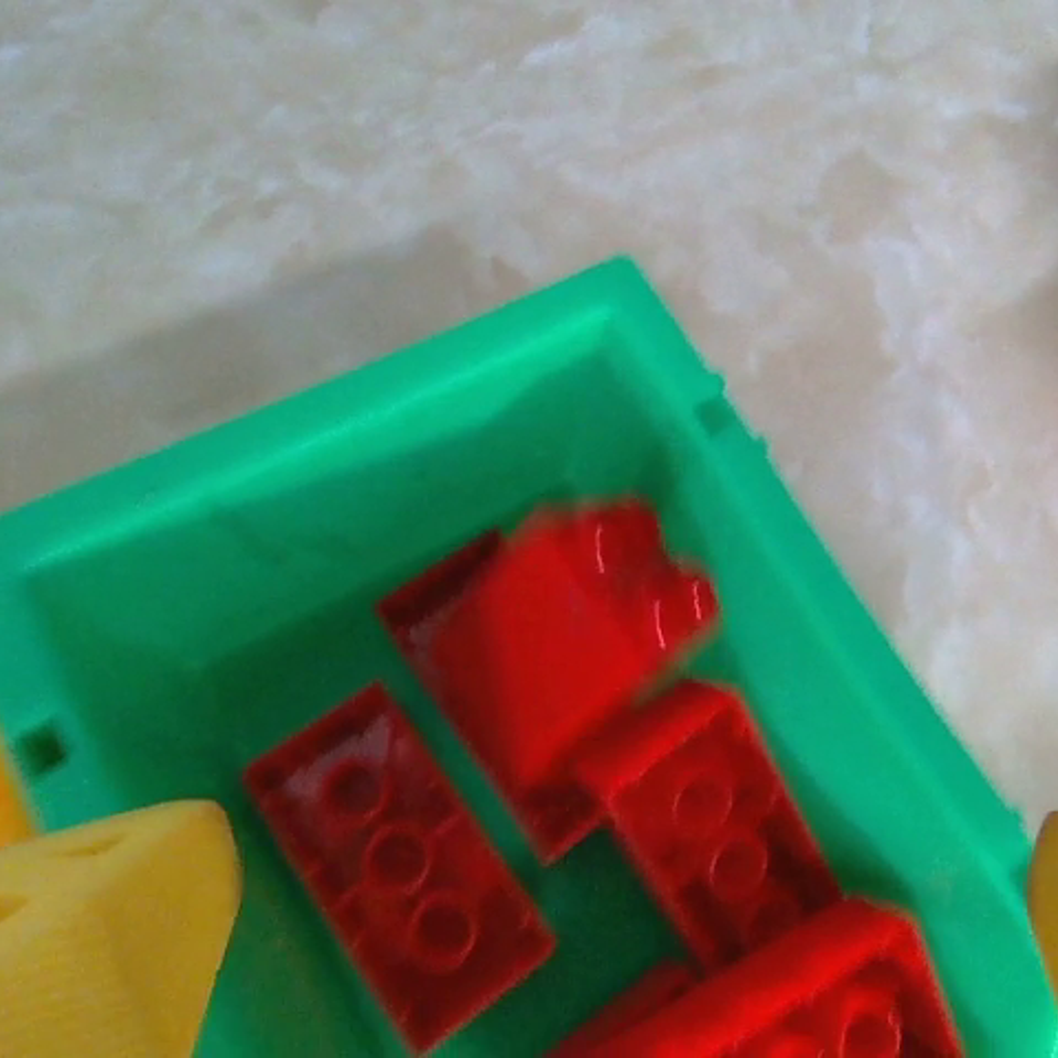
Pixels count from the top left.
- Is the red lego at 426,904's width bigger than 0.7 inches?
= Yes.
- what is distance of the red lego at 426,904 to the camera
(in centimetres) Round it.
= 17
